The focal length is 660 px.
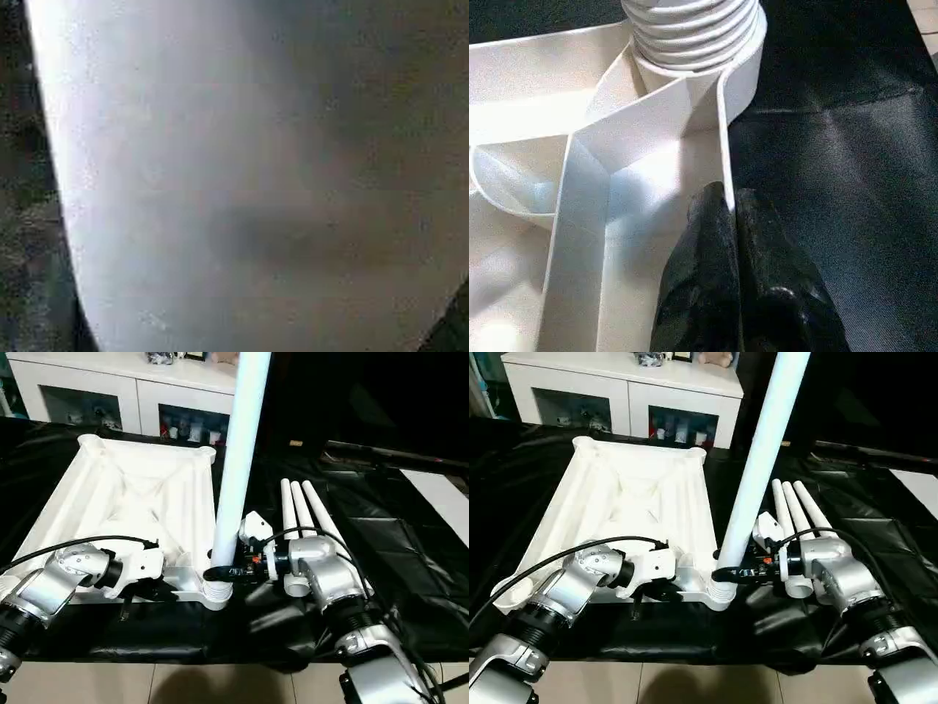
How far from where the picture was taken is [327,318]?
6.8cm

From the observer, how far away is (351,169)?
0.175 ft

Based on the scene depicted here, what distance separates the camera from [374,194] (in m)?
0.056

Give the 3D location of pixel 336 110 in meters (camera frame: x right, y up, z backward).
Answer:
(0.007, 0.005, -0.049)

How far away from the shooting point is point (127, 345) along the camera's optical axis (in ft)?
0.250

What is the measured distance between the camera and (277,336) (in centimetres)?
7.0

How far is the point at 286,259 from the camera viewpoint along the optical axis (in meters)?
0.062

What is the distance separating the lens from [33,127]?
21.9cm

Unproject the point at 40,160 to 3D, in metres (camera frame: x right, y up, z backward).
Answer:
(-0.064, 0.005, -0.211)

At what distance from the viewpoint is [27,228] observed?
8.1 centimetres

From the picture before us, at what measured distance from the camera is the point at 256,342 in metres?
0.070

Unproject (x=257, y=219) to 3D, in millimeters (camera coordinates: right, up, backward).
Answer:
(2, -4, -58)
